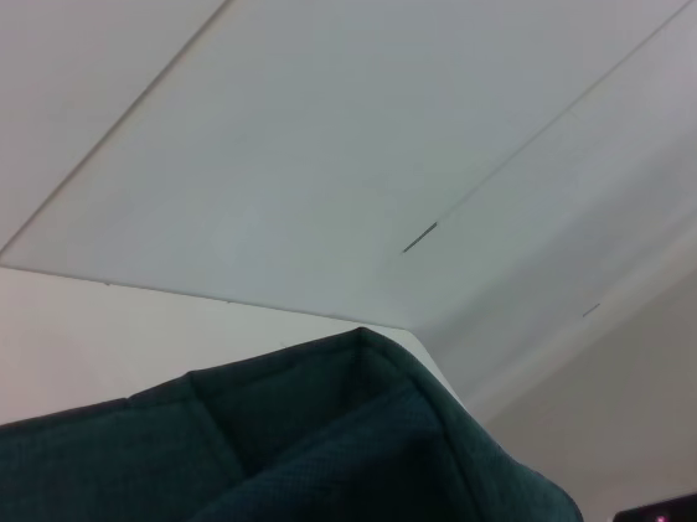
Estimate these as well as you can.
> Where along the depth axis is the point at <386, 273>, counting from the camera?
733mm
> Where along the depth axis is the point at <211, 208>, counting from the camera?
495mm
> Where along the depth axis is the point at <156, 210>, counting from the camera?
467mm
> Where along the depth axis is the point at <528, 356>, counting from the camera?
1348mm
